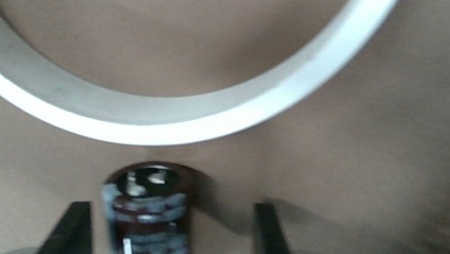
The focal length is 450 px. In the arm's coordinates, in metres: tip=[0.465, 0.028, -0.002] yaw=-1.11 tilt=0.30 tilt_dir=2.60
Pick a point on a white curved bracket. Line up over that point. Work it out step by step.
White curved bracket: pixel (138, 118)
Going straight down, the gripper lands at: (170, 240)
Gap right in the image ≈ -0.005 m
Gap up in the image ≈ 0.051 m
Image right, in the arm's axes = (cos(yaw), sin(yaw)) = (cos(-1.11), sin(-1.11)) = (0.445, -0.896)
Image up, in the arm's axes = (-sin(yaw), cos(yaw)) = (0.896, 0.445)
Move = gap right × image right + gap up × image up = -0.005 × (0.445, -0.896) + 0.051 × (0.896, 0.445) = (0.043, 0.027) m
Goal = tip + move = (0.465, 0.028) + (0.043, 0.027) = (0.508, 0.055) m
Length of the move = √(0.043² + 0.027²) = 0.051 m
Lined up before the move (within 0.02 m)? 0.051 ≥ 0.02, so no
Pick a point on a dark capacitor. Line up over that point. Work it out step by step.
Dark capacitor: pixel (152, 246)
Going straight down, the gripper lands at: (170, 240)
Gap right in the image ≈ 0.000 m
Gap up in the image ≈ 0.010 m
Image right, in the arm's axes = (cos(yaw), sin(yaw)) = (cos(-1.11), sin(-1.11)) = (0.445, -0.896)
Image up, in the arm's axes = (-sin(yaw), cos(yaw)) = (0.896, 0.445)
Move = gap right × image right + gap up × image up = 0.000 × (0.445, -0.896) + 0.010 × (0.896, 0.445) = (0.009, 0.004) m
Goal = tip + move = (0.465, 0.028) + (0.009, 0.004) = (0.474, 0.032) m
Length of the move = √(0.009² + 0.004²) = 0.010 m
Lined up before the move (within 0.02 m)? 0.010 < 0.02, so yes
